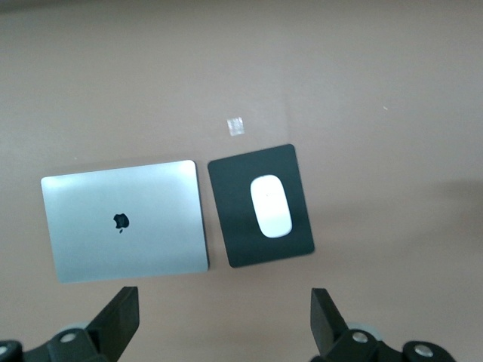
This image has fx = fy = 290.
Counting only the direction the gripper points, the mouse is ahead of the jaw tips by 374 millimeters.
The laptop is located 442 millimeters from the end effector's fingertips.
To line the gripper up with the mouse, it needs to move 61 millimeters to the right.
